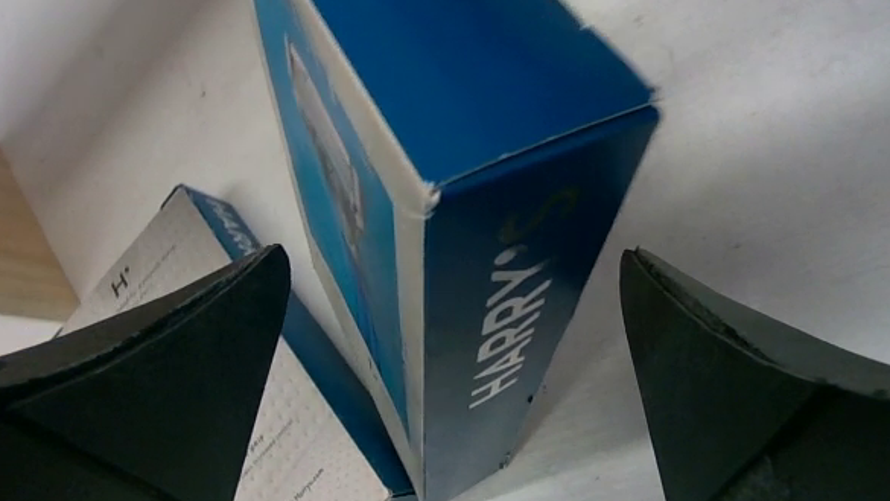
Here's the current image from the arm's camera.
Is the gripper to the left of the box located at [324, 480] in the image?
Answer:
no
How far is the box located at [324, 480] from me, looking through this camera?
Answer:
0.213m
